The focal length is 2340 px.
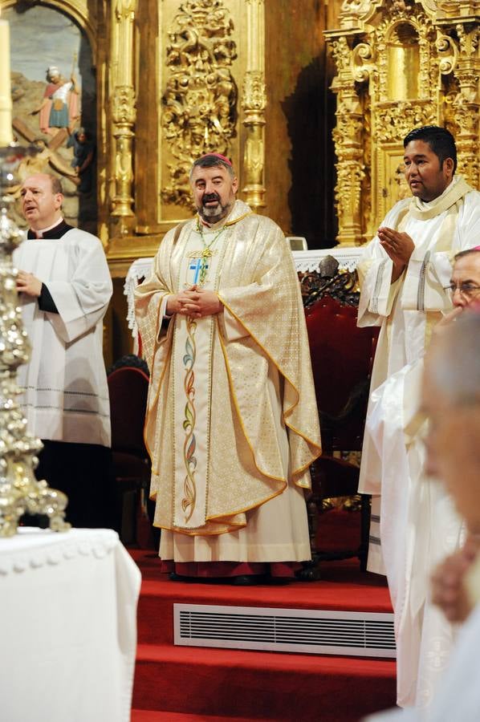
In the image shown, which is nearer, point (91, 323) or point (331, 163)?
point (91, 323)

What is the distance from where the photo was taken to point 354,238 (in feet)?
54.9

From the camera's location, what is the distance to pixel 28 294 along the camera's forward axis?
1145 cm

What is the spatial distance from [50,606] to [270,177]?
1241 centimetres

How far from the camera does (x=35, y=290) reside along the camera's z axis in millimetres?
11357

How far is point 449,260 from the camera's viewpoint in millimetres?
10452

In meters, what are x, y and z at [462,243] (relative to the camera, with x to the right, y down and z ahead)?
(1.03, -0.55, 10.87)

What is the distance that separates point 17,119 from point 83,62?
2.38 ft

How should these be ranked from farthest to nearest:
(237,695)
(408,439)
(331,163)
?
(331,163)
(237,695)
(408,439)

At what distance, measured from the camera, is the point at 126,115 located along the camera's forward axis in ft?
59.0

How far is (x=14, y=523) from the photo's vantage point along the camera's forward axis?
5730 millimetres

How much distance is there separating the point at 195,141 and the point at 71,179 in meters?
1.71

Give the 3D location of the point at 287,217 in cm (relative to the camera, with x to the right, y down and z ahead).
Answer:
(37, -110, 1796)

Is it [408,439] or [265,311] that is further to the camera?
[265,311]

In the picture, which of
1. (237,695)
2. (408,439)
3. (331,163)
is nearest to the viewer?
(408,439)

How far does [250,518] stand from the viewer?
10930 millimetres

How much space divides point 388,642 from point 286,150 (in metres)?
9.03

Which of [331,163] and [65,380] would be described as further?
[331,163]

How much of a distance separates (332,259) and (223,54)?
5125 millimetres

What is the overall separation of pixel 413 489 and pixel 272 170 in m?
10.2

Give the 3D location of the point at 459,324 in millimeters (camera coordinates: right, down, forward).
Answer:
(299, -50, 3194)

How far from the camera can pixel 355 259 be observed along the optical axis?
1390cm

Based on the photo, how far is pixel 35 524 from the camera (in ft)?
39.1
